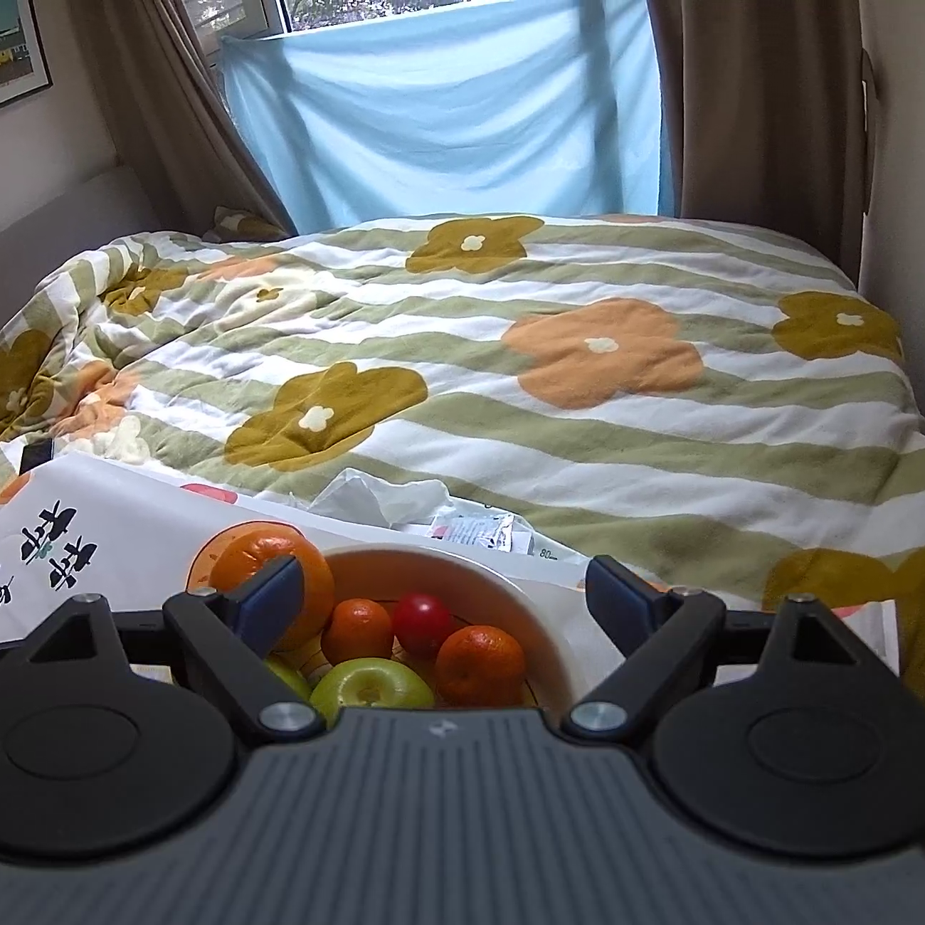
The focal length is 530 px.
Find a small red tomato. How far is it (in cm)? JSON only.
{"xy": [424, 624], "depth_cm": 23.0}
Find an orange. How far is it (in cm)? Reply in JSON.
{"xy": [479, 666], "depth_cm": 20.4}
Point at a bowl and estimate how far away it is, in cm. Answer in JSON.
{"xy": [381, 573], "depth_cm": 26.0}
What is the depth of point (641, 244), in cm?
92.3
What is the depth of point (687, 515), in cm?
47.8
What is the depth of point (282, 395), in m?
0.818
